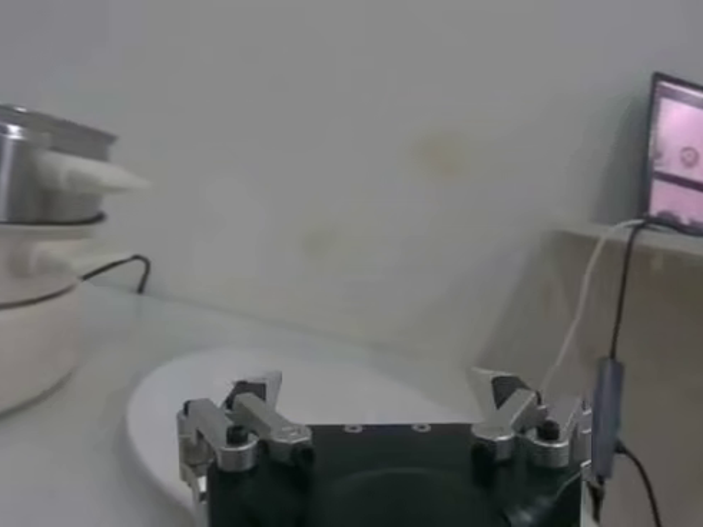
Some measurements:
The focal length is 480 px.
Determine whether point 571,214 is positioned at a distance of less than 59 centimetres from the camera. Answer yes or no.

no

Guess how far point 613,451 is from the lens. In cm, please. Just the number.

47.8

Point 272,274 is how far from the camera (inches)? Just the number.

29.2

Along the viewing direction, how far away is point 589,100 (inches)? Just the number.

29.6

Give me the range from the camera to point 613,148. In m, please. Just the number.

0.764

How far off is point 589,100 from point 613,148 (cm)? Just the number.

8.6

